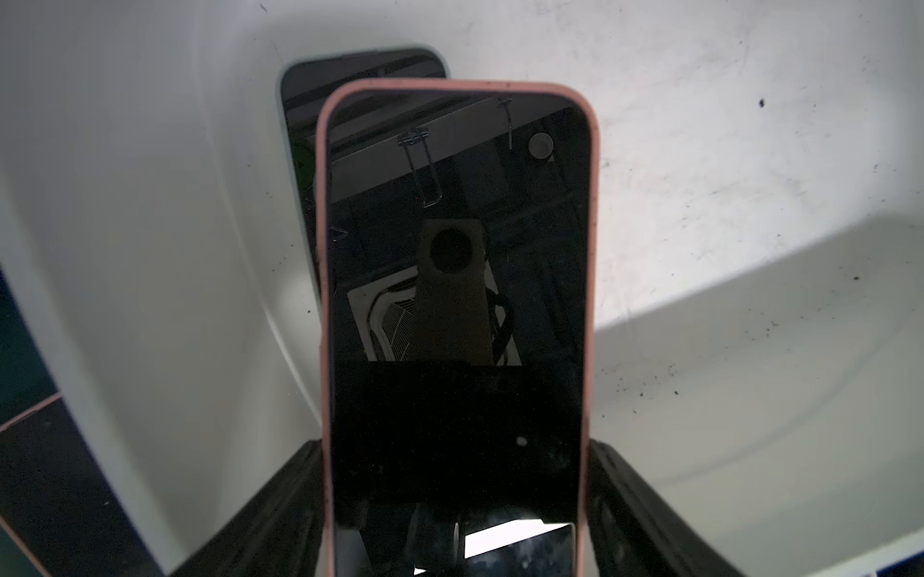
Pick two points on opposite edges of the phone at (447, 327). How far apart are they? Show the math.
Physical span ≈ 7.2 cm
Edge pixels: (322, 327), (592, 327)
Span in the image = 592 − 322 = 270 px
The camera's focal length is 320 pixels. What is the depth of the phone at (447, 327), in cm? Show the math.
Depth = focal length × physical span / span in the image = 320 × 7.2 / 270 = 8.5 cm
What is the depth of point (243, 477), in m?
0.107
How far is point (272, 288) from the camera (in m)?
0.145
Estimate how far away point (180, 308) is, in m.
0.107
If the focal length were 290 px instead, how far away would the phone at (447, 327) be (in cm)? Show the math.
Depth = focal length × physical span / span in the image = 290 × 7.2 / 270 = 7.7 cm
